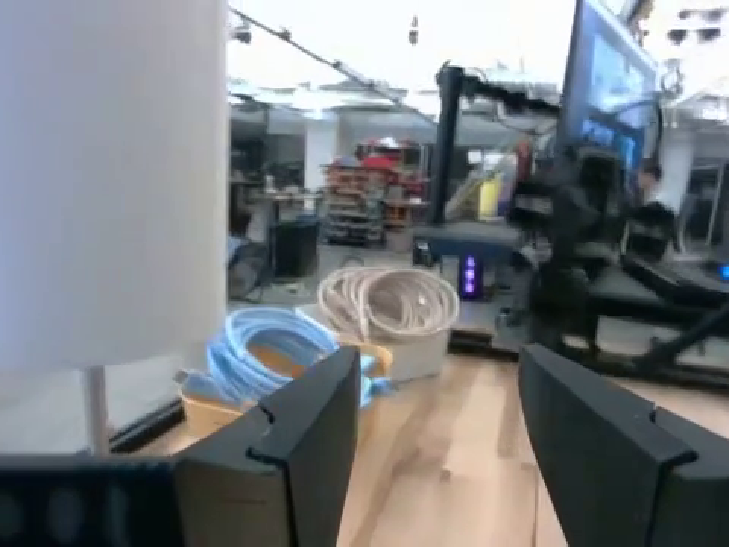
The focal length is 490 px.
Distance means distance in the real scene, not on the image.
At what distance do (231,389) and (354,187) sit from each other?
4106mm

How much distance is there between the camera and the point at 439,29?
413.0 centimetres

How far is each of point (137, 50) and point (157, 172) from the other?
5.6 centimetres

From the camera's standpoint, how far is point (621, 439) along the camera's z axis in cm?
6.3

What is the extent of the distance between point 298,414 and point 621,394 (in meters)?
0.05

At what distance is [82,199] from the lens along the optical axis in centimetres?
24.7

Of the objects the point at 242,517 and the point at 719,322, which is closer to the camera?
the point at 242,517

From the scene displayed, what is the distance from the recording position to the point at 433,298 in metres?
0.66

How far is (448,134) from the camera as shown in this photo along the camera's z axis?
1.42 m

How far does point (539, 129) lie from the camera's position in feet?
5.33

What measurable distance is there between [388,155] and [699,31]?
2491mm

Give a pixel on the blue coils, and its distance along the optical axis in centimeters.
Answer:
(272, 342), 51.7 centimeters

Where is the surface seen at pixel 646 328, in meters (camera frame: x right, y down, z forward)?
(0.405, 0.080, 0.680)

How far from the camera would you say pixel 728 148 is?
3425 mm

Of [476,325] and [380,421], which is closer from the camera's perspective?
[380,421]

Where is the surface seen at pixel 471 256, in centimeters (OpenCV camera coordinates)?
(30.0, -4.8, 136.0)

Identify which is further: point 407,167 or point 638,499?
point 407,167

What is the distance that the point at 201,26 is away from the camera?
25.6 centimetres
